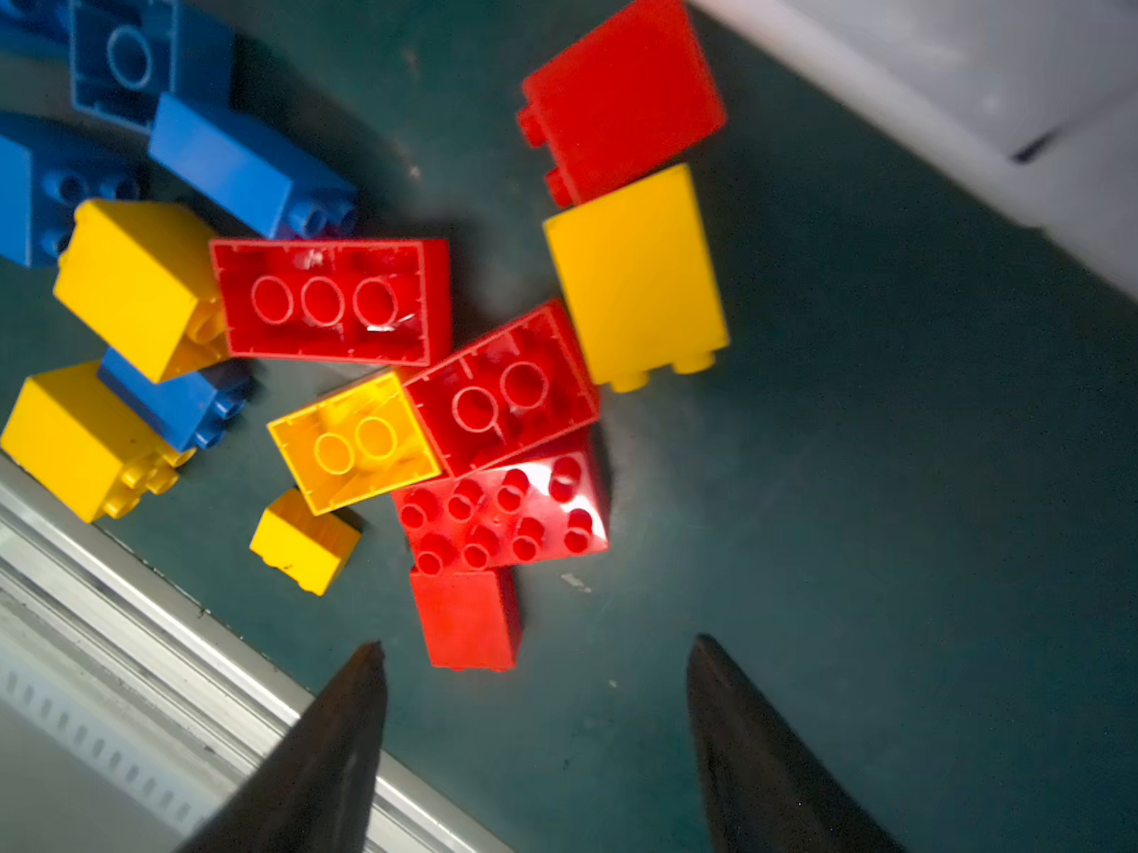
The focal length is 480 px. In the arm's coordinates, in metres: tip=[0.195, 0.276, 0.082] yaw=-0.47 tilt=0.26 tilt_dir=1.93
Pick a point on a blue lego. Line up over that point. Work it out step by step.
Blue lego: at (8, 170)
Where the gripper would land: (555, 519)
Gap right in the picture ~ -0.154 m
Gap up in the picture ~ 0.094 m
Picture right, in the arm's axes = (cos(yaw), sin(yaw)) = (cos(-0.47), sin(-0.47)) = (0.892, -0.453)
Picture up, in the arm's axes = (-sin(yaw), cos(yaw)) = (0.453, 0.892)
Move = gap right * picture right + gap up * picture up = -0.154 * (0.892, -0.453) + 0.094 * (0.453, 0.892) = (-0.095, 0.154) m
New position = tip + move = (0.195, 0.276) + (-0.095, 0.154) = (0.100, 0.430) m
Distance to move = sqrt((-0.095)**2 + 0.154**2) = 0.181 m
Lined up before moving (within 0.02 m)? 0.181 >= 0.02, so no
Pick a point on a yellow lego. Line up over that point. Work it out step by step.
Yellow lego: at (629, 244)
Where the gripper would land: (555, 519)
Gap right in the picture ~ 0.018 m
Gap up in the picture ~ 0.075 m
Picture right, in the arm's axes = (cos(yaw), sin(yaw)) = (cos(-0.47), sin(-0.47)) = (0.892, -0.453)
Picture up, in the arm's axes = (-sin(yaw), cos(yaw)) = (0.453, 0.892)
Move = gap right * picture right + gap up * picture up = 0.018 * (0.892, -0.453) + 0.075 * (0.453, 0.892) = (0.050, 0.059) m
New position = tip + move = (0.195, 0.276) + (0.050, 0.059) = (0.245, 0.335) m
Distance to move = sqrt(0.050**2 + 0.059**2) = 0.077 m
Lined up before moving (within 0.02 m)? 0.077 >= 0.02, so no
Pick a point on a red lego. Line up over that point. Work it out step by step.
Red lego: at (624, 102)
Where the gripper would land: (555, 519)
Gap right in the picture ~ 0.015 m
Gap up in the picture ~ 0.106 m
Picture right, in the arm's axes = (cos(yaw), sin(yaw)) = (cos(-0.47), sin(-0.47)) = (0.892, -0.453)
Picture up, in the arm's axes = (-sin(yaw), cos(yaw)) = (0.453, 0.892)
Move = gap right * picture right + gap up * picture up = 0.015 * (0.892, -0.453) + 0.106 * (0.453, 0.892) = (0.061, 0.088) m
New position = tip + move = (0.195, 0.276) + (0.061, 0.088) = (0.256, 0.364) m
Distance to move = sqrt(0.061**2 + 0.088**2) = 0.107 m
Lined up before moving (within 0.02 m)? 0.107 >= 0.02, so no
